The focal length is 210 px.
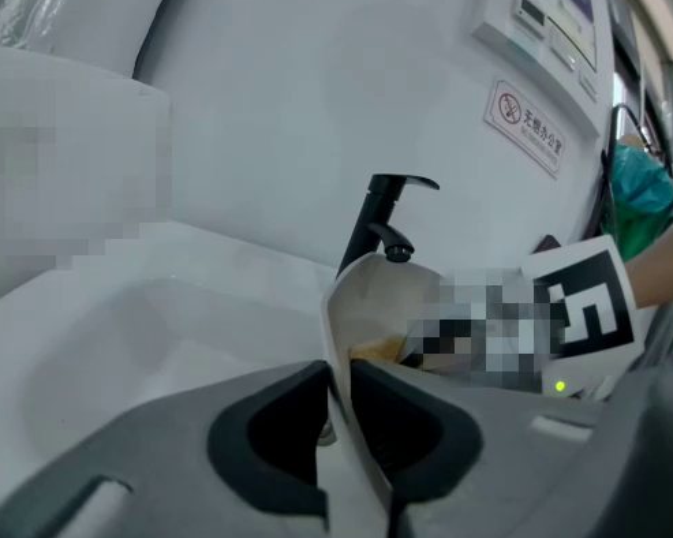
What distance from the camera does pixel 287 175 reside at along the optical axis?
1.052 feet

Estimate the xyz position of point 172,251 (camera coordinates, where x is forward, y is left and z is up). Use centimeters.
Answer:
(25.7, 24.1, 2.4)

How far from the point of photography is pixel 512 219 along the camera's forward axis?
0.36 meters

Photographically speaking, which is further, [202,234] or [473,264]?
[473,264]

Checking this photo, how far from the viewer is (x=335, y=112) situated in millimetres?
284

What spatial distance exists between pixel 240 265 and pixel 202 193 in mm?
164

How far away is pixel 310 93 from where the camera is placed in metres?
0.27

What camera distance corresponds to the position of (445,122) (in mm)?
291

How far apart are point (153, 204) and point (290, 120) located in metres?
0.29

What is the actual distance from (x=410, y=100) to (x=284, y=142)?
0.740 ft

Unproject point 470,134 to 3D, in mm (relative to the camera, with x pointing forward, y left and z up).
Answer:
(298, -248, 249)

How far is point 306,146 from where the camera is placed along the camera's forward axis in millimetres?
304

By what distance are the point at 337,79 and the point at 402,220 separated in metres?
0.27

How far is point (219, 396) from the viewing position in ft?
0.20

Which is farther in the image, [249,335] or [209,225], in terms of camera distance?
[209,225]

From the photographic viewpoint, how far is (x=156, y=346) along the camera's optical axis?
215 millimetres

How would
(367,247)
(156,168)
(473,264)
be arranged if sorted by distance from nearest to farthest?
(367,247)
(156,168)
(473,264)

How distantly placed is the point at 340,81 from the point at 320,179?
0.17 metres

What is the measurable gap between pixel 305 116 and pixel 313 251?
0.765ft

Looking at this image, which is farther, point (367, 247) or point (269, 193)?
point (269, 193)

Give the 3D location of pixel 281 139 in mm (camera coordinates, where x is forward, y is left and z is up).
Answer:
(297, 90, 211)

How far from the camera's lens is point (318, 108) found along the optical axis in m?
0.28

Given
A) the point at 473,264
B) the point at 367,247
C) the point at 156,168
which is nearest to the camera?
the point at 367,247
